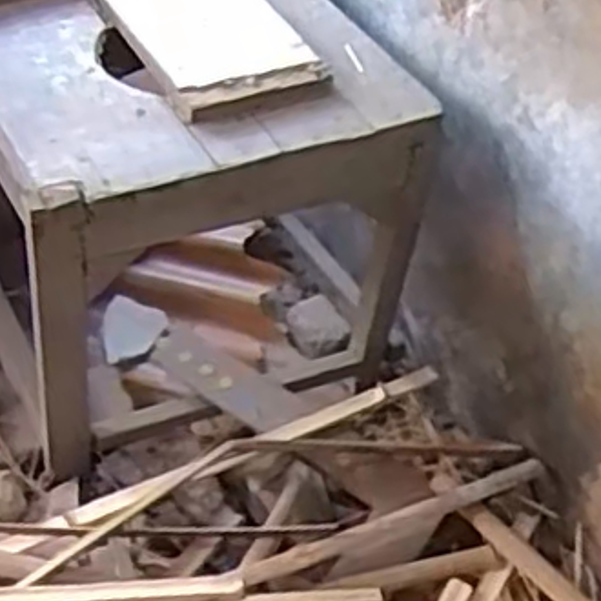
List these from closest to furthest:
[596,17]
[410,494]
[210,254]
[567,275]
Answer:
[596,17], [567,275], [410,494], [210,254]

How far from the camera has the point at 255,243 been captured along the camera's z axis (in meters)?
1.518

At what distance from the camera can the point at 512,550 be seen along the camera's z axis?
1.157 meters

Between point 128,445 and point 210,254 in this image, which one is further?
point 210,254

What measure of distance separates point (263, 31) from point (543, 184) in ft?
1.060

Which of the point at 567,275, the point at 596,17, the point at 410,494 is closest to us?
the point at 596,17

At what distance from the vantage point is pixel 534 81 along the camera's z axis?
1031 mm

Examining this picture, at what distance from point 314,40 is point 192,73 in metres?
0.135

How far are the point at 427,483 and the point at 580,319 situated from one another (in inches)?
10.22

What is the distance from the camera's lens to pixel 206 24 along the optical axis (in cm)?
112.9

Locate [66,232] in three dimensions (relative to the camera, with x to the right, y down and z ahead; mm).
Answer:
(-210, -61, 948)

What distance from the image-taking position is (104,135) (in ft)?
3.303

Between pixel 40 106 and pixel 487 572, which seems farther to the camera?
pixel 487 572

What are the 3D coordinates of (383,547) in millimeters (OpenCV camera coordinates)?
(86, 260, 1149)

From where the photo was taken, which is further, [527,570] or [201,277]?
[201,277]

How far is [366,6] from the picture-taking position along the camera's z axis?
1.216 meters

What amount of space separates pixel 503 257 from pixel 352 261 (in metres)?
0.371

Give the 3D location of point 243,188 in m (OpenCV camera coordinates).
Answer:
(-0.054, -0.104, 0.993)

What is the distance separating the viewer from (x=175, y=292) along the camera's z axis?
1453 millimetres

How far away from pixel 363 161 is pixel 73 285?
0.984 feet

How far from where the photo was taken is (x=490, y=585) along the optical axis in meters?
1.127

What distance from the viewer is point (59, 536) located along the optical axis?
1.089m

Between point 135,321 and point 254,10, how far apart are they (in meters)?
0.480
